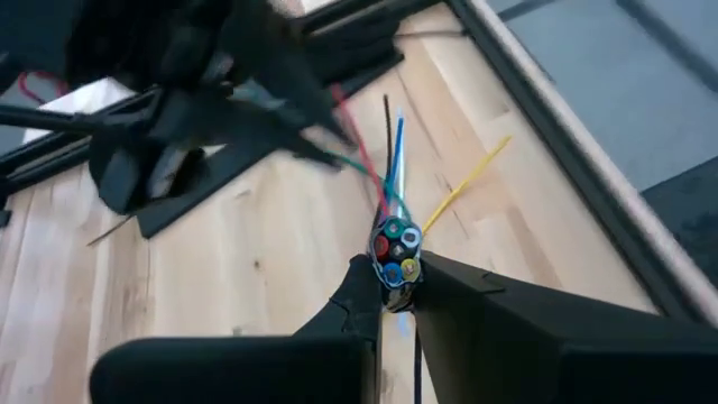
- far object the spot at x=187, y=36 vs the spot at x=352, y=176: the spot at x=352, y=176
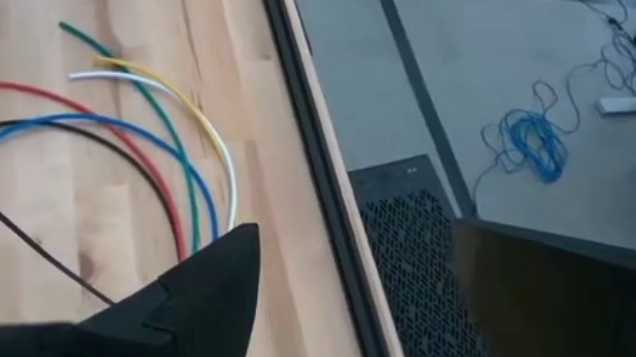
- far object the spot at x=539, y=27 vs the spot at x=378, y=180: the spot at x=539, y=27
